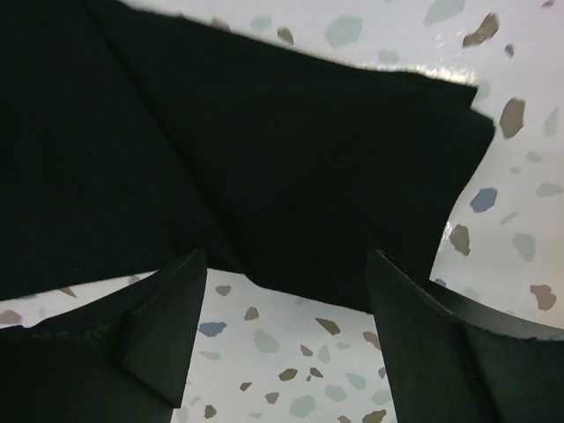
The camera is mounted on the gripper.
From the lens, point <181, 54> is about 187mm away.
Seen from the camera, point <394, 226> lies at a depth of 199mm.
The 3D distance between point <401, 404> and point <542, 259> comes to 150mm.
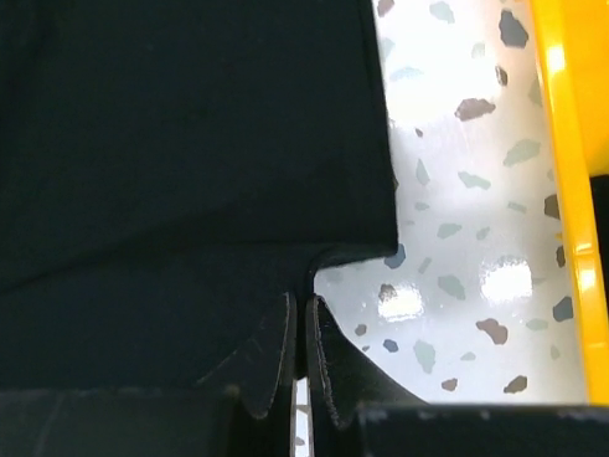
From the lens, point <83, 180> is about 331mm away.
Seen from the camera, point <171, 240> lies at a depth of 320mm.
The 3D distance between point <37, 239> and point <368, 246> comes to 231mm.
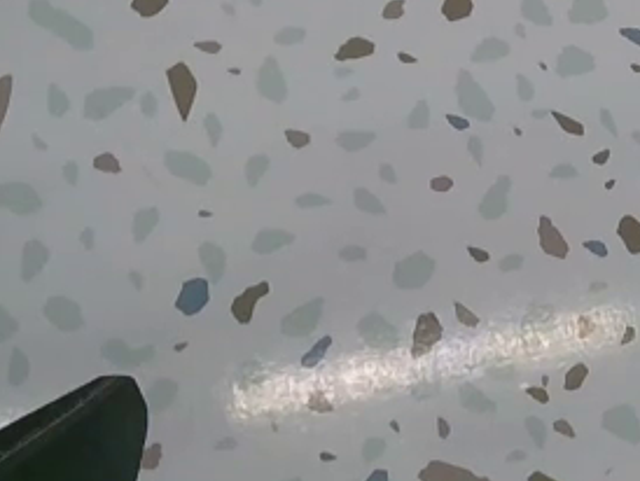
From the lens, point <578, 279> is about 393mm away.
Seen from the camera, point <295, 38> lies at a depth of 412mm.
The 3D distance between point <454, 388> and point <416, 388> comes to 16mm.
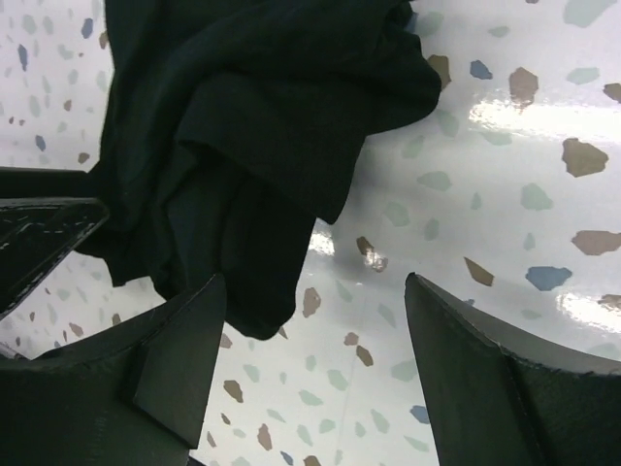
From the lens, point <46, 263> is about 201mm away.
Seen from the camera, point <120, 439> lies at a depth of 73mm.
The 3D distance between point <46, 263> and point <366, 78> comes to 189mm.
